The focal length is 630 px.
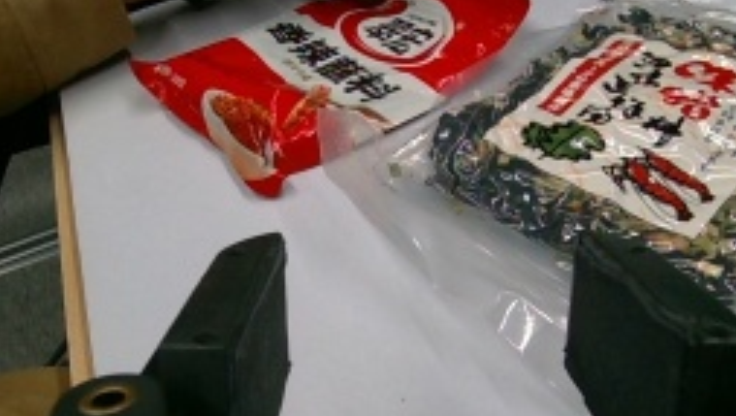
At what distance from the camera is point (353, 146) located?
31.9cm

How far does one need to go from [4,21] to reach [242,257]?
35.8 cm

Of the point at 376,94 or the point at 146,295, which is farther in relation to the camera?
the point at 376,94

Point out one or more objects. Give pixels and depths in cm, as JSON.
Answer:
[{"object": "red packet", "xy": [370, 33], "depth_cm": 39.9}]

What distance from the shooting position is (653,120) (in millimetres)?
282

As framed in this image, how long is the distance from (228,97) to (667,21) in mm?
240

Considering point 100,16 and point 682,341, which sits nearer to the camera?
point 682,341

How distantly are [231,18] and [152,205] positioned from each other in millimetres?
182

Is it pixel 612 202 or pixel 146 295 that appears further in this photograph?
pixel 146 295

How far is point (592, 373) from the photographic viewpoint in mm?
93

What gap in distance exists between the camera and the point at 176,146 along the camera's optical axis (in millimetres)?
351

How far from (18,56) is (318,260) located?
0.811ft

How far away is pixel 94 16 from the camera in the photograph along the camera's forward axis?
0.395 metres

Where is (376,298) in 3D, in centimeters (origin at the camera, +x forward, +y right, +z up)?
(25.3, 0.3, -3.6)

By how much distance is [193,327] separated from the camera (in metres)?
0.073

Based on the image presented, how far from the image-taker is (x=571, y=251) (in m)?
0.240

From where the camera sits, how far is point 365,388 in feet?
0.738

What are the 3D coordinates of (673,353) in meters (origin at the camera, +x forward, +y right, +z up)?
(0.071, 0.035, -0.017)
